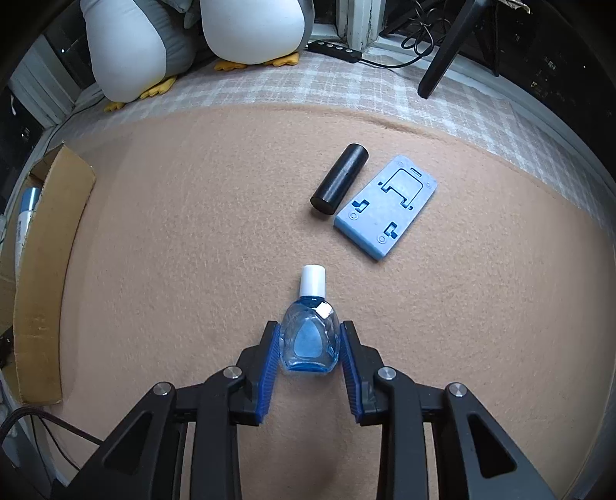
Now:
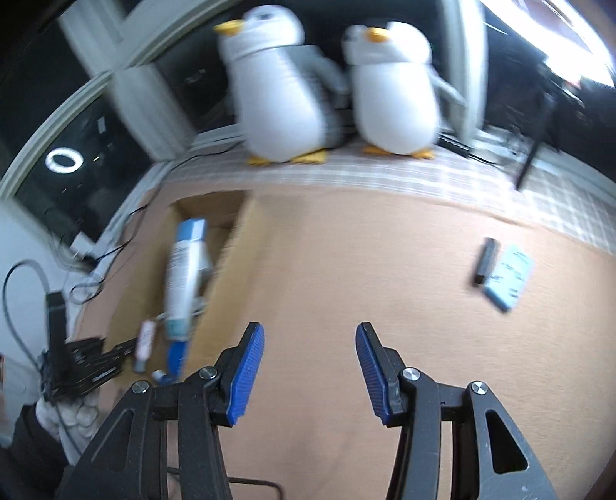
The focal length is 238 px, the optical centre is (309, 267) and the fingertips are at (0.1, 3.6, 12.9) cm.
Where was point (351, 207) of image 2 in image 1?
[172, 135]
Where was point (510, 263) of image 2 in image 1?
[392, 183]
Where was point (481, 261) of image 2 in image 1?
[329, 177]
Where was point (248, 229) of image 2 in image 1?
[57, 188]
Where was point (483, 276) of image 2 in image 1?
[327, 199]
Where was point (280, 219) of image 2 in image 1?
[105, 167]
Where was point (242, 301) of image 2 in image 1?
[62, 270]
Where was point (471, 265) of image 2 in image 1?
[316, 185]
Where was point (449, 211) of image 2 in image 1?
[299, 117]
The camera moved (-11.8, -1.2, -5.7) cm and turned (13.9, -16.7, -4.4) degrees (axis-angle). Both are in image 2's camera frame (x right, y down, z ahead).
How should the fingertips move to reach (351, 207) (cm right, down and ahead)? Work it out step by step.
In image 1: (172, 135)
Lens distortion: too large to triangulate
Estimated depth ≈ 28.8 cm
Right of the camera ≈ 5.3 cm
Down from the camera ≈ -7.5 cm
From the fingertips = (right, down, depth) - fingertips = (5.3, -7.5, 28.8) - (0.1, 3.6, 12.9) = (5.2, -11.1, 15.9) cm
Between the fingers? no
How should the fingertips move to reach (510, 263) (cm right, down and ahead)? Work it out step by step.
In image 1: (392, 183)
Lens distortion: too large to triangulate
Estimated depth ≈ 18.8 cm
Right of the camera ≈ 21.6 cm
Down from the camera ≈ -0.4 cm
From the fingertips = (right, down, depth) - fingertips = (21.6, -0.4, 18.8) - (0.1, 3.6, 12.9) = (21.5, -4.0, 5.9) cm
Between the fingers? no
